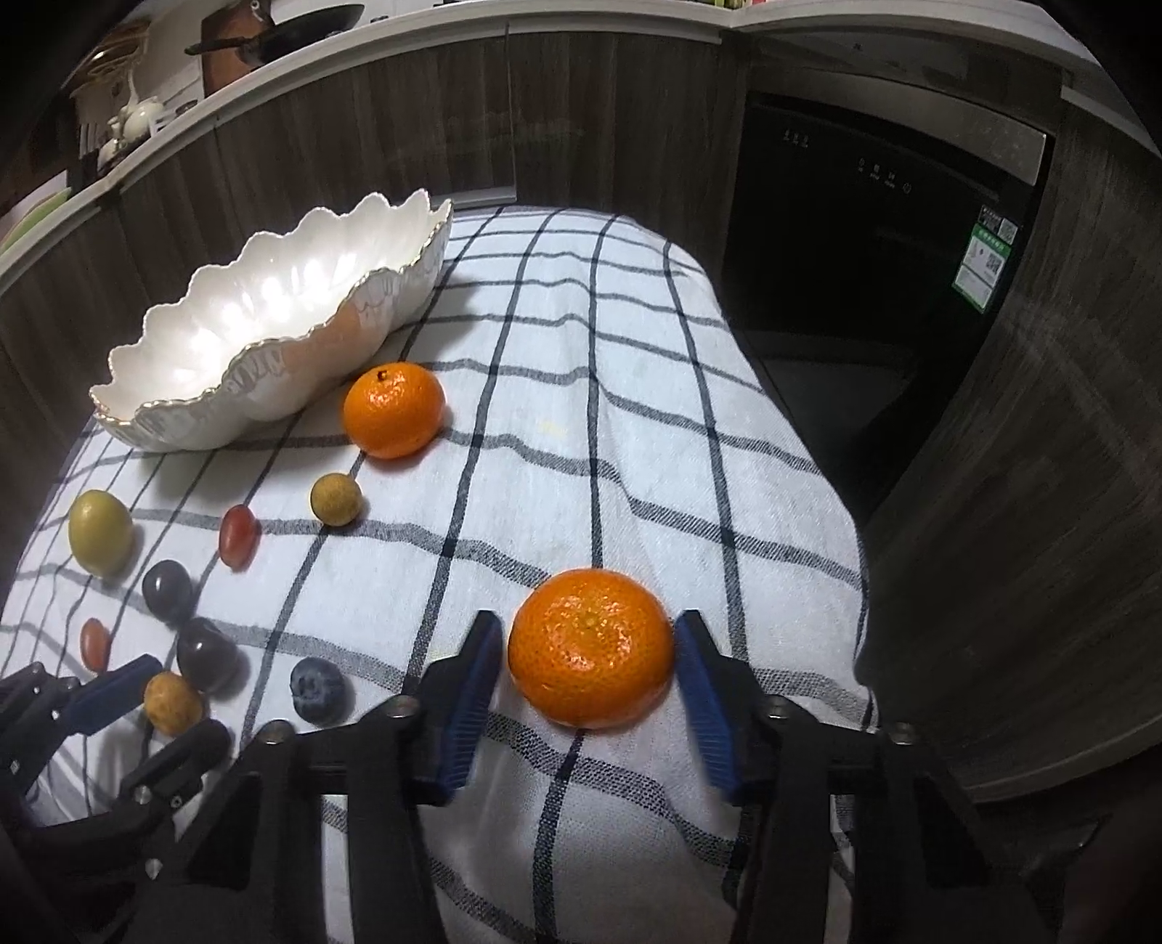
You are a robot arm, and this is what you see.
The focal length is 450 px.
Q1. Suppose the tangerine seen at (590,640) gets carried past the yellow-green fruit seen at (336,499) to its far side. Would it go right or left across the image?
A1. Left.

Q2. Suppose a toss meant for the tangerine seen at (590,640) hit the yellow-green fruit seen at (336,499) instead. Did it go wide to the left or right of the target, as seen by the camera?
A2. Left.

